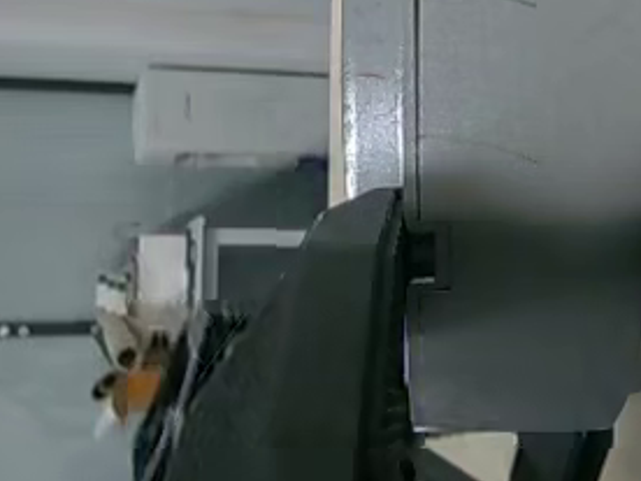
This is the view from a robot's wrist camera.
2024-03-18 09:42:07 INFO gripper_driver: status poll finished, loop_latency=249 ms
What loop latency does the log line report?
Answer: 249 ms
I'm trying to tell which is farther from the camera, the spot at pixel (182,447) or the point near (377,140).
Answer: The point near (377,140).
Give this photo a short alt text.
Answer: A sideways, blurry indoor view with a dark gripper part in front of a large grey surface.
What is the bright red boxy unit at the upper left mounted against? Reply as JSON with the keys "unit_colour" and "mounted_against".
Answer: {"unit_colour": "white or pale grey, not bright red", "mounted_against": "it appears to be against a pale wall"}
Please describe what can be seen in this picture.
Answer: A dark, angular gripper part sits near a broad grey panel with a shiny metallic strip, while a pale wall, a white boxy unit and a small jumble of objects appear blurred at the left.
